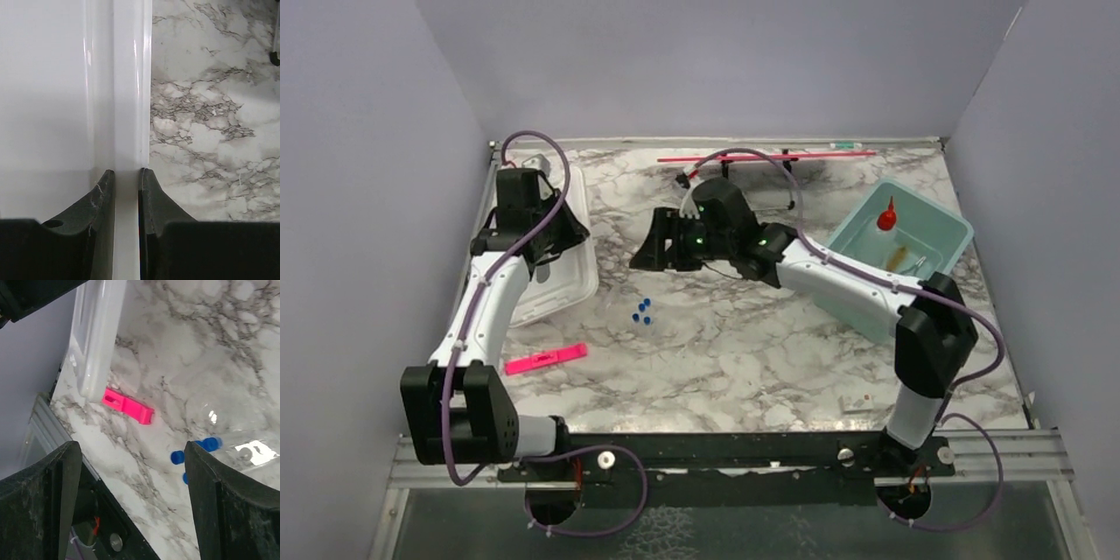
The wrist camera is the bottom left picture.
Input: Check whether the flat pink strip at (127, 406) lies right of the TCP. Return JSON.
Output: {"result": false}
Input: Would the gripper still be short of the flat pink strip at (127, 406) after advancing 10 cm in the direction it points? Return JSON.
Output: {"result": true}
